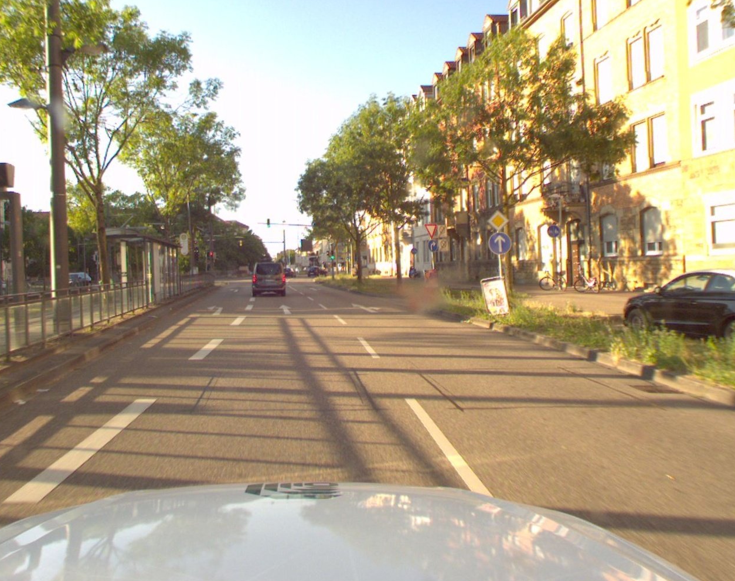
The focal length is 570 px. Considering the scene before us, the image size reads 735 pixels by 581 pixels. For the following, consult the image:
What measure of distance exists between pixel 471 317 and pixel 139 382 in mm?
10615

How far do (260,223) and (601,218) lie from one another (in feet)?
104

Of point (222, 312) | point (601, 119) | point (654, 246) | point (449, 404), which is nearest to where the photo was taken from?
point (449, 404)

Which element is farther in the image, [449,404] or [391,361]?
[391,361]

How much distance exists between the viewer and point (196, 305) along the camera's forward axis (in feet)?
81.2

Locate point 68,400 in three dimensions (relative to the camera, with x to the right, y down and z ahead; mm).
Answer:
(-3613, 1312, 6415)

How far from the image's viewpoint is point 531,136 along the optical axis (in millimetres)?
15775

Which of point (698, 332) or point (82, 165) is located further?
point (82, 165)

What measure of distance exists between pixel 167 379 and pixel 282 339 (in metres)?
4.57

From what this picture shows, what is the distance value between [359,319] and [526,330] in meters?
5.73

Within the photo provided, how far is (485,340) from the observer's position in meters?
12.5

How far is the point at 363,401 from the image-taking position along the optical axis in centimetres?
673

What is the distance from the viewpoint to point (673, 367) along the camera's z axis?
27.5 feet

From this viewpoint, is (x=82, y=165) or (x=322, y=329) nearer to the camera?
(x=322, y=329)

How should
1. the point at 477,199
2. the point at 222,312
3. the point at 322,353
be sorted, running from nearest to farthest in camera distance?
1. the point at 322,353
2. the point at 222,312
3. the point at 477,199

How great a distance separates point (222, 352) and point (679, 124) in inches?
815

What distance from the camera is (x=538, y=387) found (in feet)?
25.4

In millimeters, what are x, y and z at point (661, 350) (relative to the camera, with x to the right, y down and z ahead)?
(4127, 840, 8987)

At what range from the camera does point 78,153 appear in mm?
15528

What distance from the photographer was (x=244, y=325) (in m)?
15.3

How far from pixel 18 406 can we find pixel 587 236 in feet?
91.7

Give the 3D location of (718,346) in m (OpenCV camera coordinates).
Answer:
(5.00, 0.78, 9.22)

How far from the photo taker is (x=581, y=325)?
13153 mm
